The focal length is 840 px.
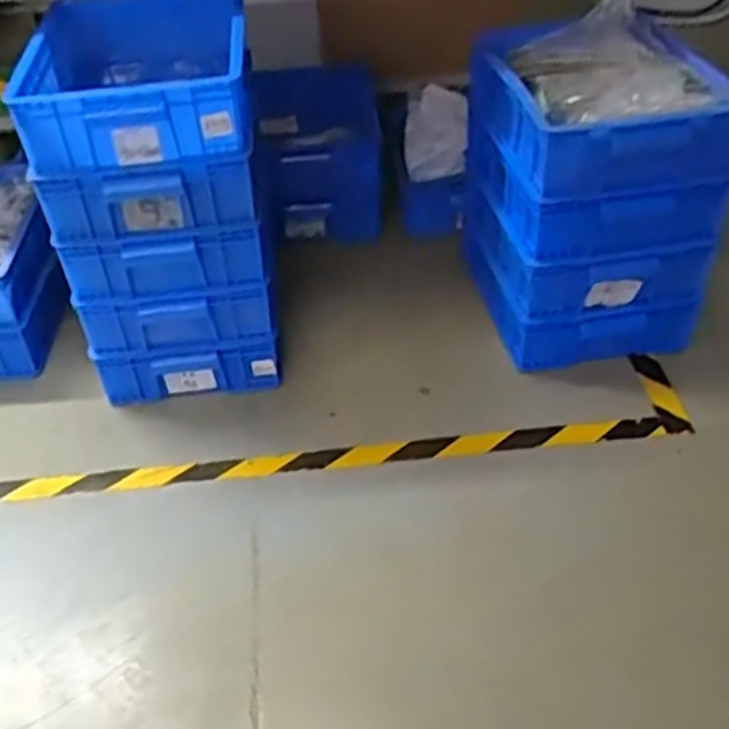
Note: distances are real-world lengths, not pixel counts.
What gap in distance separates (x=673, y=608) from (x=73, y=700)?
74.9cm

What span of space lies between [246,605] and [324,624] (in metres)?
0.10

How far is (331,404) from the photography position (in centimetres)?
134.4

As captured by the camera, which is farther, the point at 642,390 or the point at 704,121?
the point at 642,390

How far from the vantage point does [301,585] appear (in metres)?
1.07

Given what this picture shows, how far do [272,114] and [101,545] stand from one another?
3.458 feet

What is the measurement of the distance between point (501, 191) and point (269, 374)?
1.505 ft

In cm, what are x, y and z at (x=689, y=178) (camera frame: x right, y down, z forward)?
(42.9, -24.3, 116.4)

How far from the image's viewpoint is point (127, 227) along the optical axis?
1.18m

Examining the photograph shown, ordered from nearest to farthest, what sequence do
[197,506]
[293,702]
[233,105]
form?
[293,702], [233,105], [197,506]

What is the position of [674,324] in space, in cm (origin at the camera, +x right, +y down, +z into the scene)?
(47.9, -5.8, 133.9)

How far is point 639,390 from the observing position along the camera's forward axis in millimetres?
1322

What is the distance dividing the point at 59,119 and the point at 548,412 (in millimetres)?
815

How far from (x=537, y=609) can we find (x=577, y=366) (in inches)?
16.88

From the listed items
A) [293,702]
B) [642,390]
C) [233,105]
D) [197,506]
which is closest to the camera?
[293,702]

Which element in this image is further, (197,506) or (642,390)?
(642,390)

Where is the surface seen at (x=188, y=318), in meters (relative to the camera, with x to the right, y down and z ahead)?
(-0.267, -0.069, 1.282)

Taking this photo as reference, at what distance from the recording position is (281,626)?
102.8 centimetres

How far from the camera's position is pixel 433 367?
1.34m

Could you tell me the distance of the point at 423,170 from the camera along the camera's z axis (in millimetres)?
1665

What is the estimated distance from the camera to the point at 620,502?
3.682 feet

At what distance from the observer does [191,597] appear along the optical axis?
1079 mm
